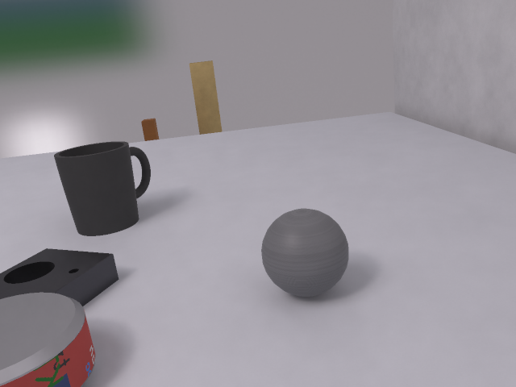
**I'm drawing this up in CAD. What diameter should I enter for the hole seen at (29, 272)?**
3.4 centimeters

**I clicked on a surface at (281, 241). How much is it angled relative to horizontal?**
52 deg

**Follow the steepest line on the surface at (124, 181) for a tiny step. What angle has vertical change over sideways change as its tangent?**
87 deg

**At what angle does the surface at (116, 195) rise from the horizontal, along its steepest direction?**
87 deg

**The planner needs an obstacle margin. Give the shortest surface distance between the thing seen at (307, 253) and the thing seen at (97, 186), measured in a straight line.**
20.0 centimeters

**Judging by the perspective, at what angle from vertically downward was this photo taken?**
73 deg

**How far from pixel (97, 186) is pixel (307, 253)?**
25.0 centimeters

